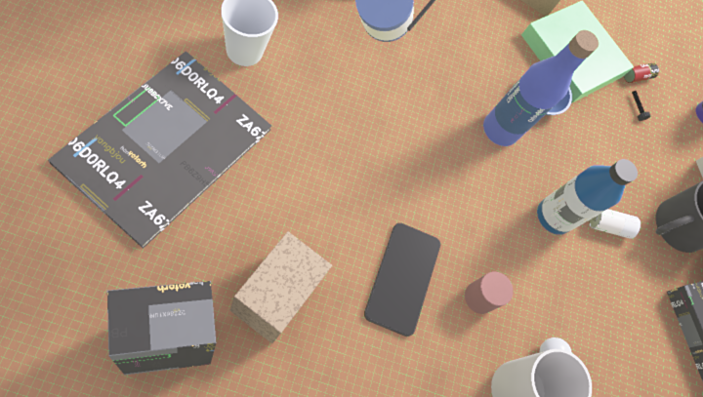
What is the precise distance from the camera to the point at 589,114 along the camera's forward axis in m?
1.035

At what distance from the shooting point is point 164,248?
0.797m

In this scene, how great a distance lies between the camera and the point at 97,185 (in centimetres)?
79.3

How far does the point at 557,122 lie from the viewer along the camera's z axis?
1.014 meters

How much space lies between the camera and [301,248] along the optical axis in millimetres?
754

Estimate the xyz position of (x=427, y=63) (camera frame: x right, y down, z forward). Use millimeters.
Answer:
(117, -209, 996)

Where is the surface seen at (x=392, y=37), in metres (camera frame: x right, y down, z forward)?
(0.035, -0.136, 0.542)

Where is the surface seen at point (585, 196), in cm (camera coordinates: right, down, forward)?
(30.3, -0.3, 83.6)

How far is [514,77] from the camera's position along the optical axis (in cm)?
102.6

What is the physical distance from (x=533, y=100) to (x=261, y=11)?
1.286 feet

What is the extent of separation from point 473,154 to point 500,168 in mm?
46

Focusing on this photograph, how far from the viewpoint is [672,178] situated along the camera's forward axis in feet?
3.366

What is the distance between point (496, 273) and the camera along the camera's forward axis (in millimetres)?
833

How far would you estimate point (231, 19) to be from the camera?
89.0cm

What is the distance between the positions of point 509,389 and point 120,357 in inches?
18.01
